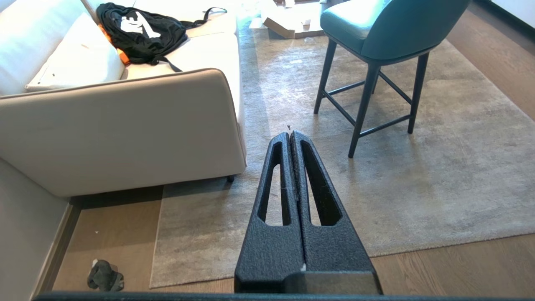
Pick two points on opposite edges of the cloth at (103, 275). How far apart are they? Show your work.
Real size ≈ 13.3 cm
Opposite edges: (90, 272), (124, 282)
Size in pixels = √((124 − 90)² + (282 − 272)²) = 35 px
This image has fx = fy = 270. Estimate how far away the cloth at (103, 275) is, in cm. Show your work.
Depth = focal length × real size ÷ size in pixels = 270 × 13.3 ÷ 35 = 102.6 cm
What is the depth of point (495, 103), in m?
1.536
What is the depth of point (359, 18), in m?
1.042
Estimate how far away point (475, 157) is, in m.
1.320
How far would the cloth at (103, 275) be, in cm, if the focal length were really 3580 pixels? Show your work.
Depth = focal length × real size ÷ size in pixels = 3580 × 13.3 ÷ 35 = 1360.4 cm
